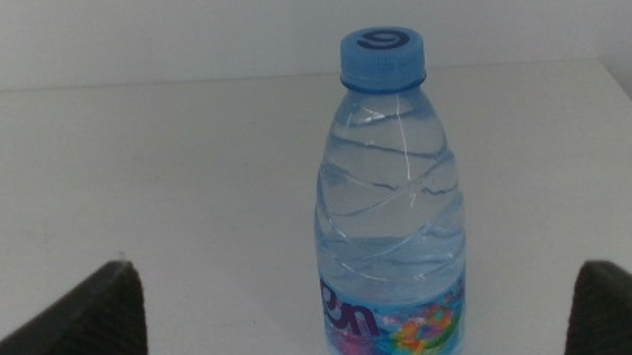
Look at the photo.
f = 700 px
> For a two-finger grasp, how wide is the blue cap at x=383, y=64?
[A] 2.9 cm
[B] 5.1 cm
[A] 2.9 cm
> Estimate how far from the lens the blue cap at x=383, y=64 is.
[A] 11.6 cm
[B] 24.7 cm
[B] 24.7 cm
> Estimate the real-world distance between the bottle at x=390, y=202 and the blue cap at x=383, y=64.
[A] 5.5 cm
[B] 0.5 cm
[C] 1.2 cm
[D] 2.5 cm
[A] 5.5 cm
